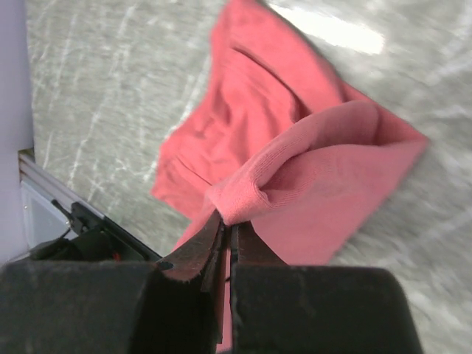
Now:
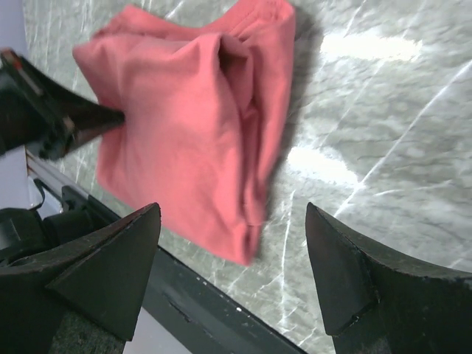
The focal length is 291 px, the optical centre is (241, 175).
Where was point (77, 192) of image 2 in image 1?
[90, 211]
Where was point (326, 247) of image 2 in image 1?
on the gripper
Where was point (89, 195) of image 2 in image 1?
[105, 216]
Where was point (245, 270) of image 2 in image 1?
hidden
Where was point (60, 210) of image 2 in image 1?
[67, 221]
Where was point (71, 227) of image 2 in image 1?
[94, 251]
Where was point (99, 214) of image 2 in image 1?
[117, 235]
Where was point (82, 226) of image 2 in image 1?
[103, 247]
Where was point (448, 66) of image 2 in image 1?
[439, 220]
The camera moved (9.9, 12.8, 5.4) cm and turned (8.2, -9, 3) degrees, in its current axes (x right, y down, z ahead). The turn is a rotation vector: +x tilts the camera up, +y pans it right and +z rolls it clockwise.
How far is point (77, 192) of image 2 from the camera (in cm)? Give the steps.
Match in image 1: (90, 211)
Lens distortion: small
Corrected for the turn = (90, 211) rotated by (-8.2, 9, -3) degrees = (144, 257)
Shift in x = 144 - 77 = 67 px
Pixels from centre = 144 - 241 = -97 px
Depth = (focal length * move right - pixels from centre * move ahead) / shift = (291 * 9.9 - (-97) * 5.4) / 67 = (2880.9 - (-523.8)) / 67 = 3404.7 / 67 = 50.8 cm
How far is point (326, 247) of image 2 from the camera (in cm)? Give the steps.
Match in image 1: it moves with the camera, so can't triangulate
Depth by eye: about 10.9 cm
